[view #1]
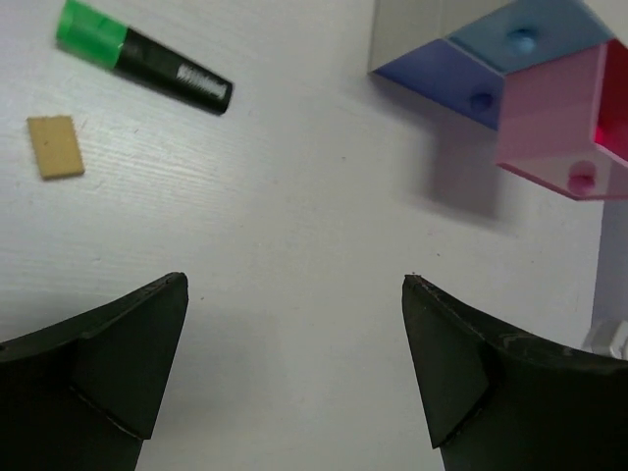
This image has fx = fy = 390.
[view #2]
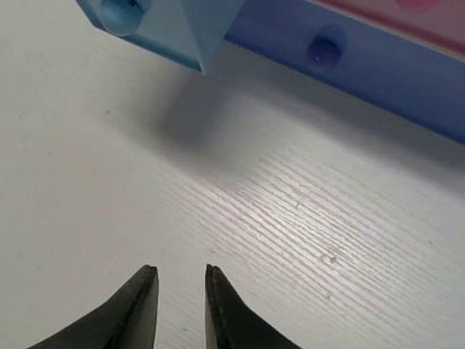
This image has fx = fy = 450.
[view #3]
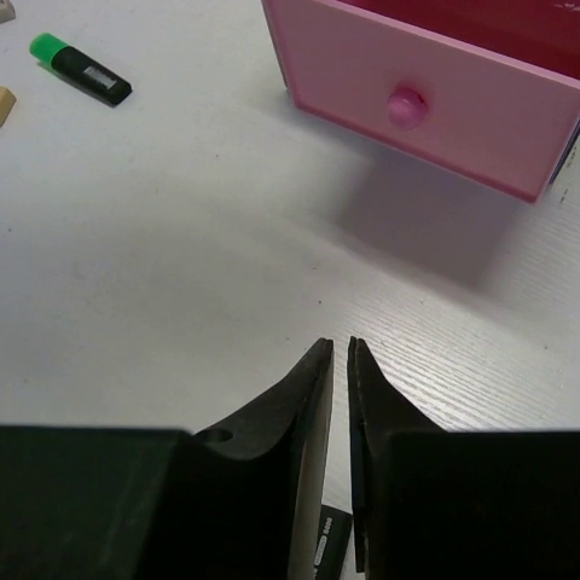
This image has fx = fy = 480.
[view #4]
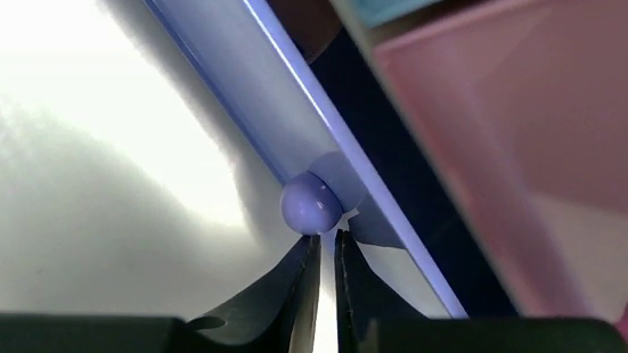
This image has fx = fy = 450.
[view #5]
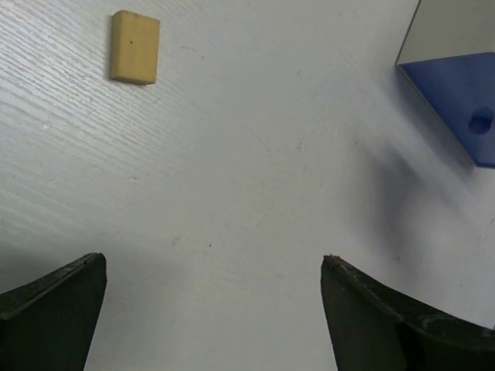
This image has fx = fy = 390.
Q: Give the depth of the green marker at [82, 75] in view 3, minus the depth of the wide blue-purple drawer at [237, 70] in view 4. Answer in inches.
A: 11 in
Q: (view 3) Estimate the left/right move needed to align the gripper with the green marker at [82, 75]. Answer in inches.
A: left by 9 in
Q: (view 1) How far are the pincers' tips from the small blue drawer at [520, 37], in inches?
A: 9 in
